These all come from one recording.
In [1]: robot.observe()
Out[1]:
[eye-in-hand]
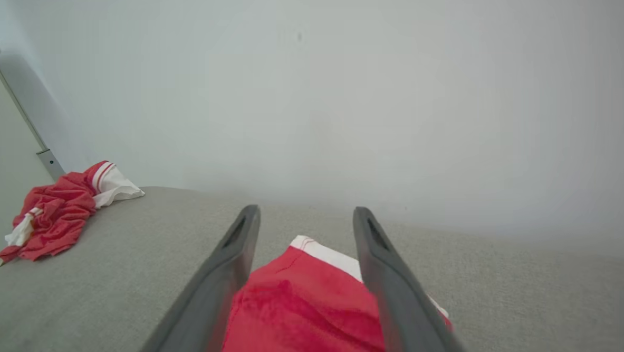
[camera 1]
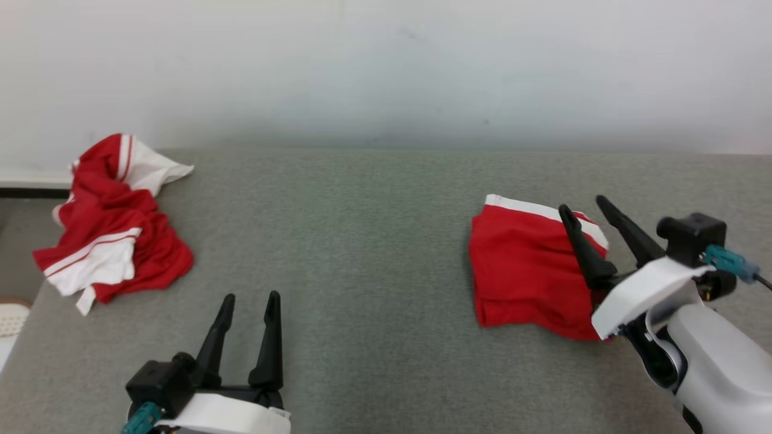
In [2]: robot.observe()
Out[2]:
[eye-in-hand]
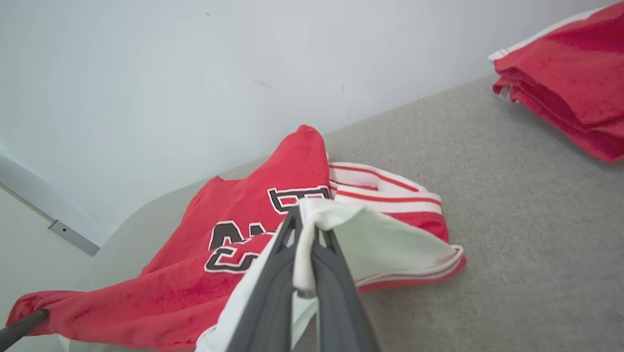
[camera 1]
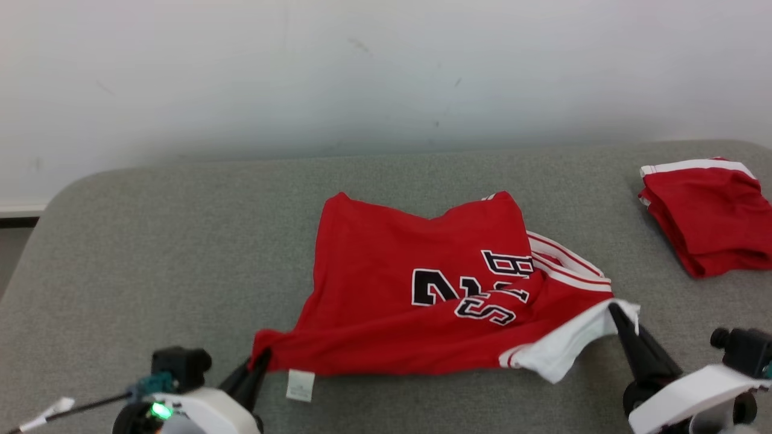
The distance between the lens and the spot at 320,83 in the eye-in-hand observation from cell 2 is 21.5 in.
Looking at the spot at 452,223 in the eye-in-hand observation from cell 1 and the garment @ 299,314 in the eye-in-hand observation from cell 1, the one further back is the spot at 452,223 in the eye-in-hand observation from cell 1.
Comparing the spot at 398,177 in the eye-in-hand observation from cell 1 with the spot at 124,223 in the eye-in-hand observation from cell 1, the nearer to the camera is the spot at 124,223 in the eye-in-hand observation from cell 1.
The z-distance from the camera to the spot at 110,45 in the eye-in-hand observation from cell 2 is 22.0 in.
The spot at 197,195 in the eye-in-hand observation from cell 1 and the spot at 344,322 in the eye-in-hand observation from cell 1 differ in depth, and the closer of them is the spot at 344,322 in the eye-in-hand observation from cell 1.
